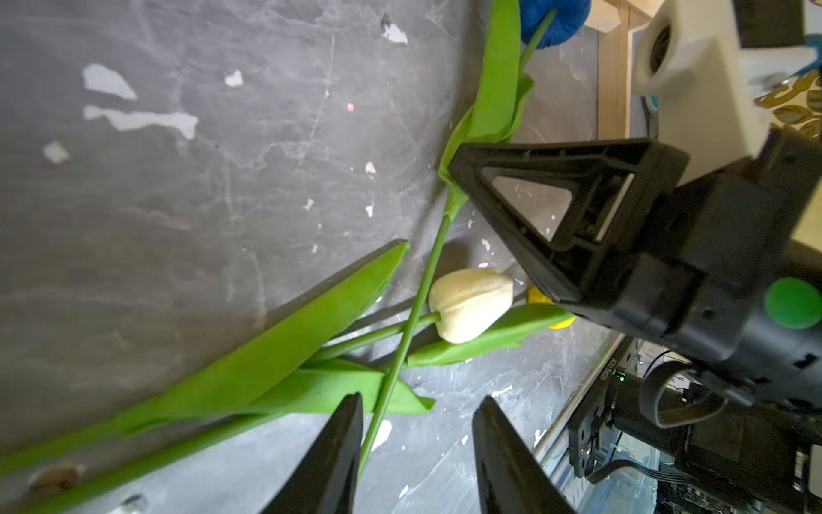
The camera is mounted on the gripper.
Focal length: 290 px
<question>How big is the sideways gap from the hand to the cream tulip, and which way?</question>
<answer>right 29 millimetres</answer>
<question>Need depth of the cream tulip from the camera.</question>
<answer>145 millimetres</answer>
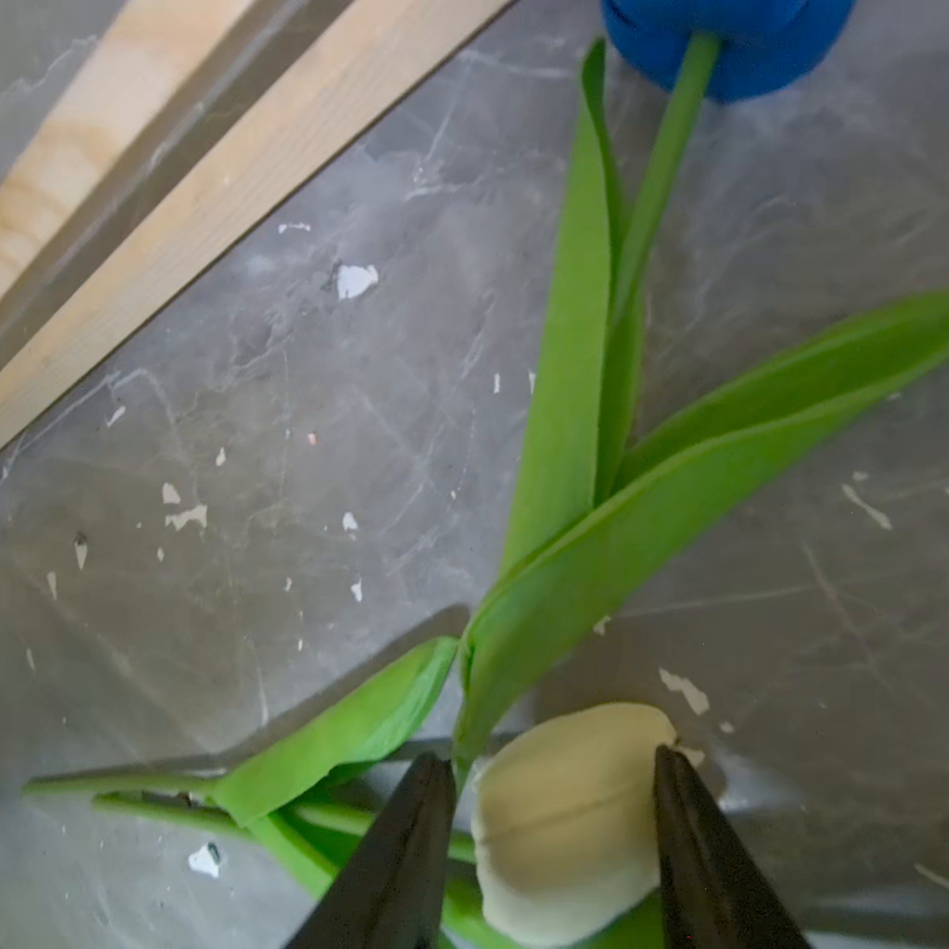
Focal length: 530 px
<question>How big is the sideways gap from the hand to the cream tulip at (567,821), and which way?</question>
<answer>right 5 millimetres</answer>
<question>Need depth of the cream tulip at (567,821) from the camera.</question>
<answer>95 millimetres</answer>
